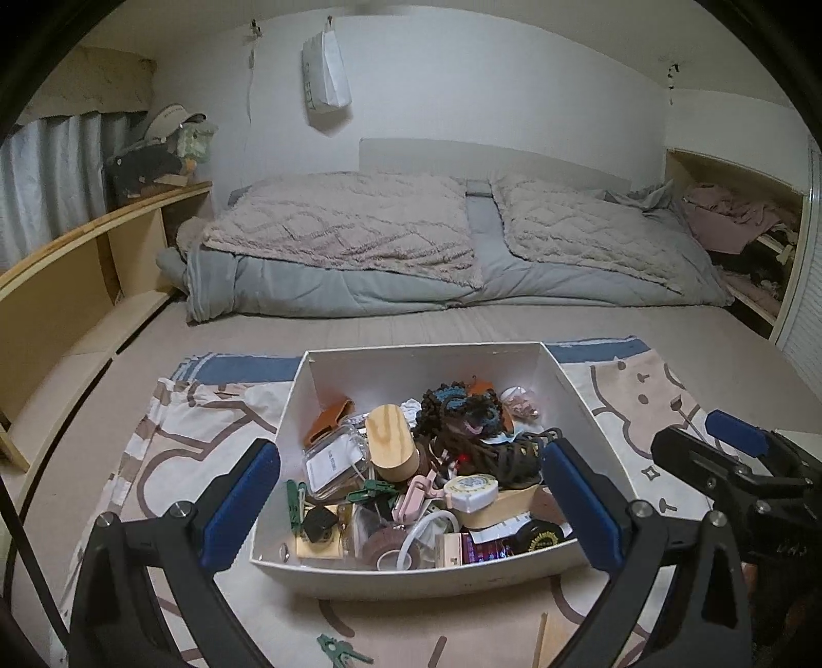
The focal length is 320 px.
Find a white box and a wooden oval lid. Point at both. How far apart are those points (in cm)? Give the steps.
White box: pixel (426, 579), depth ~ 17.3 cm
Wooden oval lid: pixel (391, 442), depth ~ 29.3 cm
Difference across the image ~ 7.3 cm
Depth difference = 29.3 - 17.3 = 12.0 cm
Distance = sqrt(difference across the image**2 + depth difference**2) = sqrt(7.3**2 + 12.0**2) = 14.0 cm
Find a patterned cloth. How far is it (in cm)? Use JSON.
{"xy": [169, 437], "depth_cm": 33.4}
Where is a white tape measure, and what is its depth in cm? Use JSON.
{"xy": [469, 491], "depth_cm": 25.3}
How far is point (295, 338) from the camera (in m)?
0.609
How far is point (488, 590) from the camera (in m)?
0.227
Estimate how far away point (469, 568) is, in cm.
16.4
